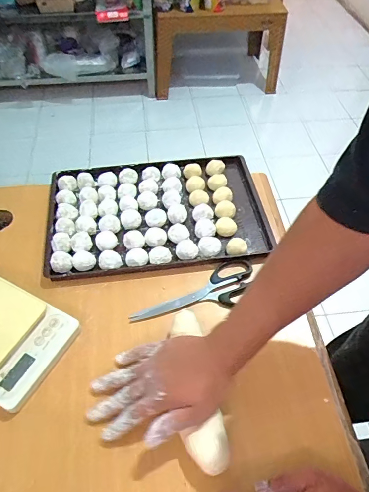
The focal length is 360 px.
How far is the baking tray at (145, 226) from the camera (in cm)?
64.0
